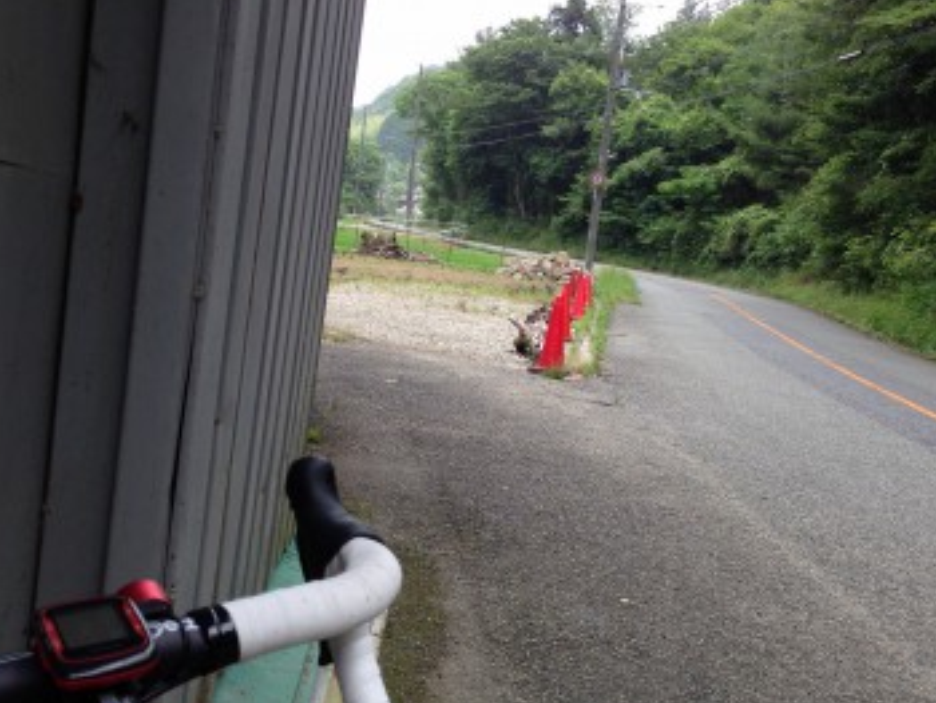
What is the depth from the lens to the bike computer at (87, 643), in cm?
89.7
